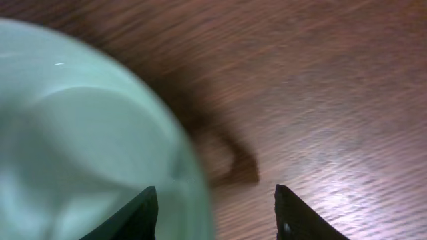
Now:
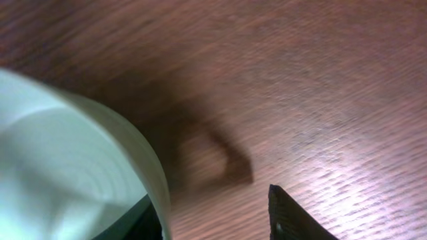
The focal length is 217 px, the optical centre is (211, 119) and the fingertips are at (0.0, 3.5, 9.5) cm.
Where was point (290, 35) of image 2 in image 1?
[348, 40]
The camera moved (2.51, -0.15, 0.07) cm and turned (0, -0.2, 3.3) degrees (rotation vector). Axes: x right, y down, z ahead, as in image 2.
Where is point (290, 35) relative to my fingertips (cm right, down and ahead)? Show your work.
Same point in image 1: (348, 40)
Lens distortion: small
With the camera's turn undone = (348, 40) rotated by (0, 0.2, -3.3) degrees = (344, 32)
Shift in x = 344 - 290 = 54 px
Pixels from centre = 344 - 211 = 133 px
Depth = (focal length * move right - pixels from centre * move ahead) / shift = (217 * 2.51 - 133 * 0.07) / 54 = (544.67 - 9.31) / 54 = 535.36 / 54 = 9.9 cm
Right of the camera = (x - centre x) * depth / focal length = (290 - 211) * 9.9 / 217 = 3.6 cm
Down from the camera = (y - centre y) * depth / focal length = (35 - 119) * 9.9 / 217 = -3.8 cm
From the fingertips = (right, down, depth) - fingertips = (3.6, -3.8, 9.9) - (0.0, 3.5, 9.5) = (3.6, -7.3, 0.4) cm
Would the fingertips close on that exact spot? no
